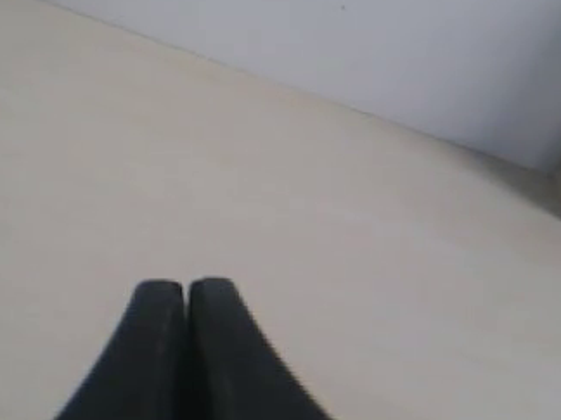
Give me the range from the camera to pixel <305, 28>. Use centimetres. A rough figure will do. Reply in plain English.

Pixel <305, 28> is at a depth of 67 centimetres.

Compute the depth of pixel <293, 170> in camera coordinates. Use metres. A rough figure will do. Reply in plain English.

The distance from the camera to pixel <293, 170> is 0.59 metres.

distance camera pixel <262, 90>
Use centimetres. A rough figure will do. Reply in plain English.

The distance between the lens and pixel <262, 90> is 67 centimetres.

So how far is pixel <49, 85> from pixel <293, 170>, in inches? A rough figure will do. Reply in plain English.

The distance separating pixel <49, 85> and pixel <293, 170> is roughly 7 inches.

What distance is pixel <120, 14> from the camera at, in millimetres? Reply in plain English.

Along the camera's viewing axis, pixel <120, 14> is 661 millimetres out.

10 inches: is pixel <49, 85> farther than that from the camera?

yes

